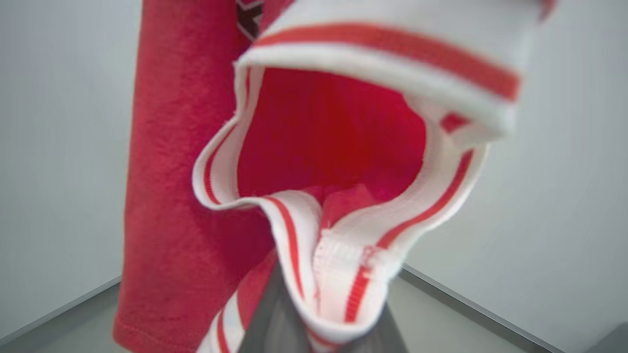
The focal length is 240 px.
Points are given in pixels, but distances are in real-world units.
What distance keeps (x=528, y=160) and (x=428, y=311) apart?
0.41 m

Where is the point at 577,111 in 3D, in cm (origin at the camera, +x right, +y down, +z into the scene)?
(41.2, -10.2, 35.2)

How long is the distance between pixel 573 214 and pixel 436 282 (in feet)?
0.95

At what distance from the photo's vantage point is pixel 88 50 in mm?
418

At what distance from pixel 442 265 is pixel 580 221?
10.01 inches

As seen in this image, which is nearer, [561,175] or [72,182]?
[561,175]

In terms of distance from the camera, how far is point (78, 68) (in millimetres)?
417

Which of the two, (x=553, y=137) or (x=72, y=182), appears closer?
(x=553, y=137)

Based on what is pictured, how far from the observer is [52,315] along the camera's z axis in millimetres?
433

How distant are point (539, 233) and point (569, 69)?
11.27 inches

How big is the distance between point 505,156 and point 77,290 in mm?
879

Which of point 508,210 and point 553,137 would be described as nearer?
point 553,137

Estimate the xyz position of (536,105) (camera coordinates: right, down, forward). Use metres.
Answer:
(0.367, -0.116, 0.380)

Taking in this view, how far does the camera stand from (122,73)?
0.46 m

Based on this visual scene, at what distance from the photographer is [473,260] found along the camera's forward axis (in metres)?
0.50

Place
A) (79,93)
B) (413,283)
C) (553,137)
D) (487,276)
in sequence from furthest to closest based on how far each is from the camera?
(413,283)
(487,276)
(79,93)
(553,137)

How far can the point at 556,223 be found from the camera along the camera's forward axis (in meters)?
0.41

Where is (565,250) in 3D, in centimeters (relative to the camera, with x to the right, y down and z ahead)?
(45.8, 13.6, 41.3)

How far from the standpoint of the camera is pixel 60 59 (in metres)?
0.40

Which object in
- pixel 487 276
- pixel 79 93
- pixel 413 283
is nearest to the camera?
pixel 79 93

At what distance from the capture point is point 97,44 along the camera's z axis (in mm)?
423

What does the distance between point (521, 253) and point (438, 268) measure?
0.524 feet

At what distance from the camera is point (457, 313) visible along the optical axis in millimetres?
553
